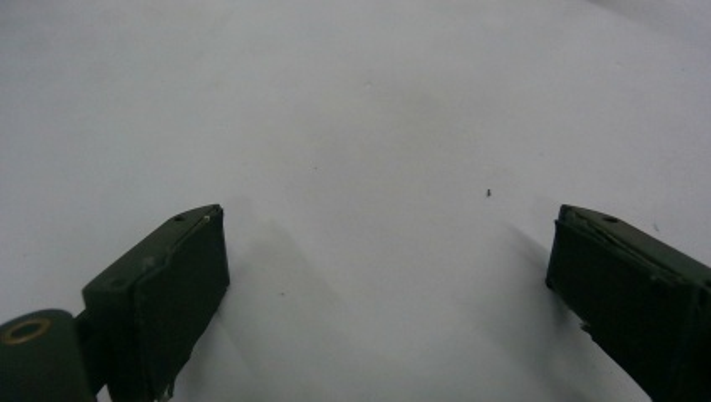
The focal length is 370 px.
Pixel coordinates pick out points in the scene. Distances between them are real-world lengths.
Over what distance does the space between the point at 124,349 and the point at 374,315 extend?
5.6 cm

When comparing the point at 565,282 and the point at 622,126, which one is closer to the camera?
the point at 565,282

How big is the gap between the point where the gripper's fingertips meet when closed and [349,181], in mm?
16

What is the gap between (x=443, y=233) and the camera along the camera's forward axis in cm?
10.4

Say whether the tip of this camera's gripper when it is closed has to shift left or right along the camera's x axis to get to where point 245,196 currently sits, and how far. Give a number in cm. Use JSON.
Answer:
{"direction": "left", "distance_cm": 4.2}

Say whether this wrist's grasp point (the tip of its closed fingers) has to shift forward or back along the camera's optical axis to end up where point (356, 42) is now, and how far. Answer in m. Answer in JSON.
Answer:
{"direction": "forward", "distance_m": 0.029}

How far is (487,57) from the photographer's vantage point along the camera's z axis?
0.137m

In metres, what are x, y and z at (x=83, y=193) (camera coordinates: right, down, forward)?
(-0.084, -0.002, 0.111)

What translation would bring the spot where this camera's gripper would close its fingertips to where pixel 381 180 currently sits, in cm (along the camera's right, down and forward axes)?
(-0.1, -1.3, 0.0)

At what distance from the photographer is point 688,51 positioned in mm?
138

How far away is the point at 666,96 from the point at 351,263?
4.98 inches

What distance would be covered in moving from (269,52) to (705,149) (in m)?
0.153

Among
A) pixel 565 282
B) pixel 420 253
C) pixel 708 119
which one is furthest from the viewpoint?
pixel 708 119

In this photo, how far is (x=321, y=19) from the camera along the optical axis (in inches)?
5.81

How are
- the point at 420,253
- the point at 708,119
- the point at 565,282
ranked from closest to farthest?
the point at 565,282 → the point at 420,253 → the point at 708,119

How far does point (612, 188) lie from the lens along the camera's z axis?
0.364 feet

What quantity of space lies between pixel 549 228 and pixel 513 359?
0.039 metres

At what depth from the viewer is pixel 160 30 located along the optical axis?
0.479ft

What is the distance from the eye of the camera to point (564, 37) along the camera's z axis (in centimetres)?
14.2

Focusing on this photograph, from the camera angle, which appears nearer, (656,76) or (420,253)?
(420,253)

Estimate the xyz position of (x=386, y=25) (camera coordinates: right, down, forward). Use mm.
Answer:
(13, -70, 145)

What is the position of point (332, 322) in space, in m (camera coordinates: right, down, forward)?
(-0.006, 0.031, 0.093)

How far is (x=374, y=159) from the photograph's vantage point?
11.6 cm

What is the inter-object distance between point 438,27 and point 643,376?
13.0 cm

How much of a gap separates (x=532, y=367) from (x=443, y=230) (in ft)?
0.133

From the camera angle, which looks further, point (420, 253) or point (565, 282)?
point (420, 253)

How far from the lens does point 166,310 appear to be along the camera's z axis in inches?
2.52
